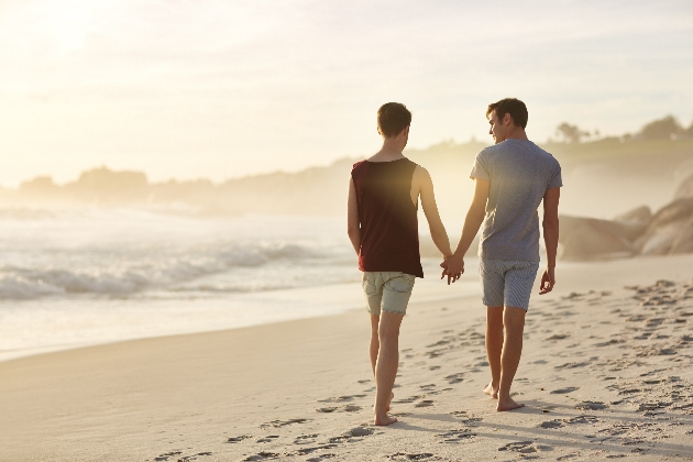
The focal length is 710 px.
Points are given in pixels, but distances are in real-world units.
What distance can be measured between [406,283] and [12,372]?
192 inches

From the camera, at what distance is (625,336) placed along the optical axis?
6324 millimetres

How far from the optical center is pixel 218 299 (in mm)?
13320

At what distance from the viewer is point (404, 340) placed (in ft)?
25.5

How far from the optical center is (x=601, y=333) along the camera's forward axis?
6602mm

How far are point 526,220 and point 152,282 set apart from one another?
42.3 feet

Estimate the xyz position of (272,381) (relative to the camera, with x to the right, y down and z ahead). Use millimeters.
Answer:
(-658, 1331, 6316)

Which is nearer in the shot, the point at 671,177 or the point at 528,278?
the point at 528,278

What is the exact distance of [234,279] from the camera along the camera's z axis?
17266 mm

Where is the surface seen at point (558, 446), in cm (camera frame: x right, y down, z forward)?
(106, 107, 356)

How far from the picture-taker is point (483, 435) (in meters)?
3.87

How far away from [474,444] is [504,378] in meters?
0.71

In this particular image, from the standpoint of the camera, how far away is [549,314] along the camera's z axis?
8.19 metres

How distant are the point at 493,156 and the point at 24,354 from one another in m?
6.21

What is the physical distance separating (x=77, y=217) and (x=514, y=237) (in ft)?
136

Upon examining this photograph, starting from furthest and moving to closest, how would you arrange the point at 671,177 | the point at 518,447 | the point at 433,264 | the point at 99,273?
the point at 671,177
the point at 433,264
the point at 99,273
the point at 518,447

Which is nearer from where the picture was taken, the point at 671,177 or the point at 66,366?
the point at 66,366

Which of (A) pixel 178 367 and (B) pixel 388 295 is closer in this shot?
(B) pixel 388 295

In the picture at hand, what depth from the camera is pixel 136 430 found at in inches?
191

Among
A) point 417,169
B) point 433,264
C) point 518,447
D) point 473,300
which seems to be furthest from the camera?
point 433,264

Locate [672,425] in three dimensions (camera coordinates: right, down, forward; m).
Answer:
(1.70, 1.01, 3.71)

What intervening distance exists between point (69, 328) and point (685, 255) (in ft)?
43.6

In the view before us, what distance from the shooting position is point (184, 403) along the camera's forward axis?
18.5 ft
